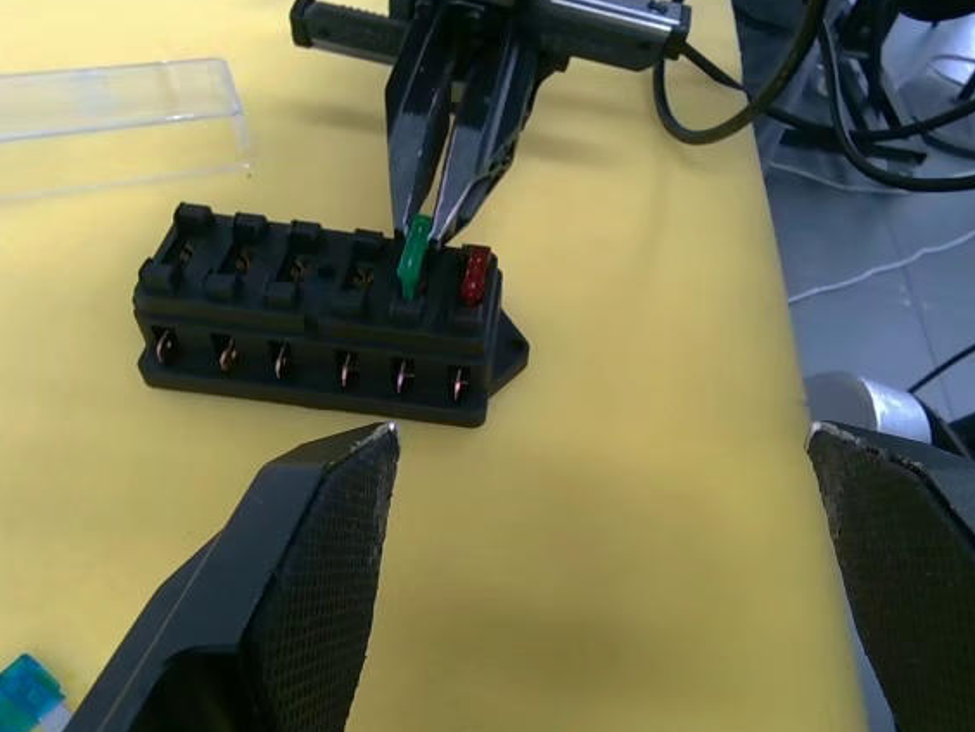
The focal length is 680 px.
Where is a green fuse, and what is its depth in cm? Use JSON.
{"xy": [410, 253], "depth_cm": 17.0}
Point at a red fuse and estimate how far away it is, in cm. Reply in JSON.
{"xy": [474, 276], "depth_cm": 17.4}
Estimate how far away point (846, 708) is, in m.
0.154
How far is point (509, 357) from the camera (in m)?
0.195
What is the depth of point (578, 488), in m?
0.182
